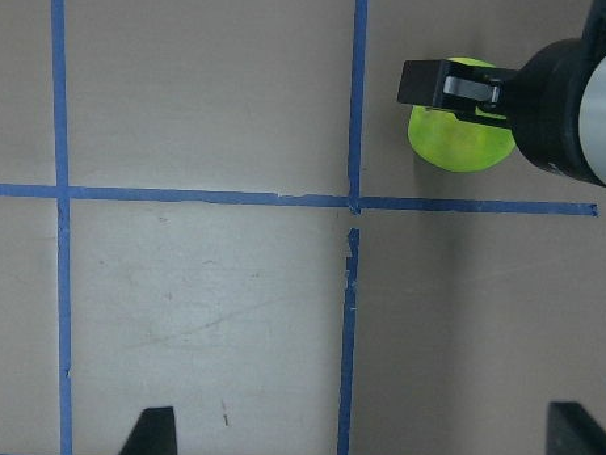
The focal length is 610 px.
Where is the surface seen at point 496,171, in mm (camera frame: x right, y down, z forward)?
(159, -46, 496)

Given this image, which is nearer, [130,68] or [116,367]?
[130,68]

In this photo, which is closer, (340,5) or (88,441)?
(340,5)

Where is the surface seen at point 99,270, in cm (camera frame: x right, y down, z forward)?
(-17.1, 3.6, 51.4)

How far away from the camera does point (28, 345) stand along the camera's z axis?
52.7 cm

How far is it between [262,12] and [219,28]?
0.04 m

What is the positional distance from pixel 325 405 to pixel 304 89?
0.888 ft

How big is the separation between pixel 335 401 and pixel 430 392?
83mm

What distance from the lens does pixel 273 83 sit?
48.5cm

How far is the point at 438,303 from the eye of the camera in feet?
1.70

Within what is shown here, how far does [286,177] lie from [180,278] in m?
0.12

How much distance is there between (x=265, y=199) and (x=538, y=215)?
0.743 ft

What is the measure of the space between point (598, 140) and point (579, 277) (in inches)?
11.03

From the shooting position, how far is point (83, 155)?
497 mm

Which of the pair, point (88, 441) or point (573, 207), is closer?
point (573, 207)

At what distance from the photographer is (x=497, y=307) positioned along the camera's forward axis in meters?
0.52

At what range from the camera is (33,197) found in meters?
0.50

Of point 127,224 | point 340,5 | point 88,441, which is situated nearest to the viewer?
point 340,5

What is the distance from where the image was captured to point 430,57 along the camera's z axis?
48.0 cm

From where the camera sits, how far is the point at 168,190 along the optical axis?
50.1cm

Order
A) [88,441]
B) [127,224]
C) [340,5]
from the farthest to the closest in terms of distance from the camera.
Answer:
[88,441], [127,224], [340,5]

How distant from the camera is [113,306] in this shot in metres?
0.52

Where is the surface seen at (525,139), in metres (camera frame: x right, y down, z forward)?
(0.117, -0.046, 0.316)
